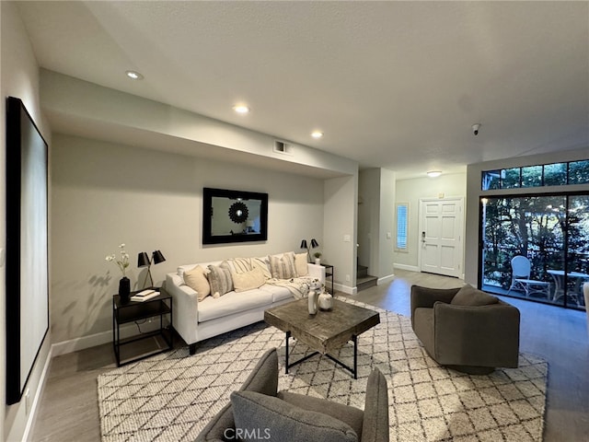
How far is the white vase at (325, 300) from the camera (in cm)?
268.6
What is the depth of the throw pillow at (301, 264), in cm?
439.5
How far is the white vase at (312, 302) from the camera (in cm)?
255.7
